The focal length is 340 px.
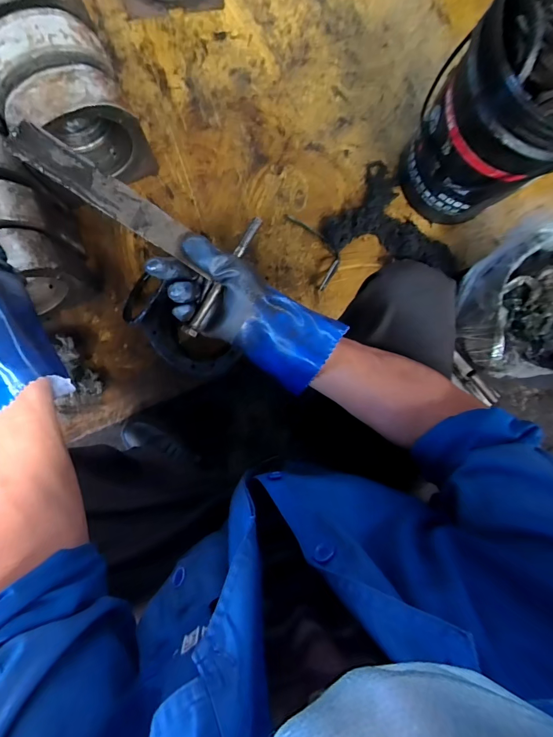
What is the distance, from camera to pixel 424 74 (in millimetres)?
948

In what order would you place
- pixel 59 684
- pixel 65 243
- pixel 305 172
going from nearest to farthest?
pixel 59 684, pixel 65 243, pixel 305 172

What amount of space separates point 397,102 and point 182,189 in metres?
0.634

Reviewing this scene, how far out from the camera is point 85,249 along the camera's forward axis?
2.742ft

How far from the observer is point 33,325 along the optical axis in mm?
350

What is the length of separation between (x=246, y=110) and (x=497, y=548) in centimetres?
103.0

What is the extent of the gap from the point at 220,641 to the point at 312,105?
1.103 m

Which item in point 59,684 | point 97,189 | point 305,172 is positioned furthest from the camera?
point 305,172

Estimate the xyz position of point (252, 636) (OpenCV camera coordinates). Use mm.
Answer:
(-15, 166, 211)

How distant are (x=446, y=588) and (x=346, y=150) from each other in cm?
99.5

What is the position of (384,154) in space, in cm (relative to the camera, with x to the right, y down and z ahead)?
(29.7, -58.5, 93.5)

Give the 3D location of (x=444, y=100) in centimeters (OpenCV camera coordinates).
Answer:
(34.4, -55.0, 70.0)

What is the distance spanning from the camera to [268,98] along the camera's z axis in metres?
0.880

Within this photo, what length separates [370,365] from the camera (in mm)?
378

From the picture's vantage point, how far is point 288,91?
0.886m

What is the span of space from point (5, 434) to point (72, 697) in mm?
217

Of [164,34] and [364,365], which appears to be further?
[164,34]

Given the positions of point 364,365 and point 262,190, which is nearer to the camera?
point 364,365

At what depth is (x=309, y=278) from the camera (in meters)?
0.881

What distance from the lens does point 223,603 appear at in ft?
0.761

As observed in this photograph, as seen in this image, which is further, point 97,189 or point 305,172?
point 305,172

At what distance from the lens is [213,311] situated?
0.394 m

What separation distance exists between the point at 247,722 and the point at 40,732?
0.513 ft
